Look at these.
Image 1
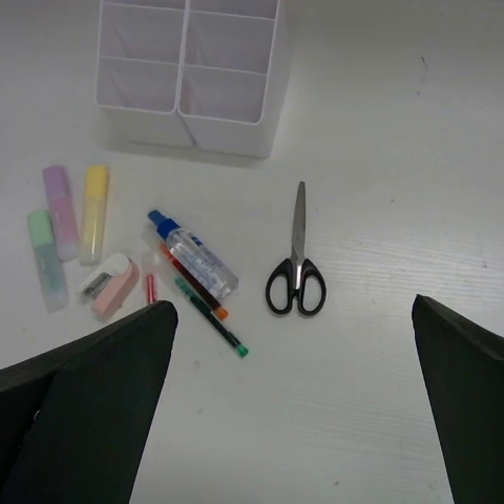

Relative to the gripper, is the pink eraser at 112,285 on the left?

yep

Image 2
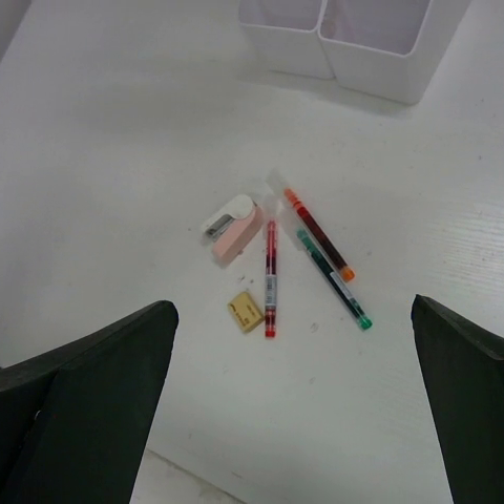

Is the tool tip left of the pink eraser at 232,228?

nope

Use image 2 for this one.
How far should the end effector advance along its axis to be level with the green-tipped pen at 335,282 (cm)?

14.0 cm

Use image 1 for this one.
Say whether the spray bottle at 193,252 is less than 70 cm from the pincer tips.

yep

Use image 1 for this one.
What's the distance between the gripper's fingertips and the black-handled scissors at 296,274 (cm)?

29.9 cm

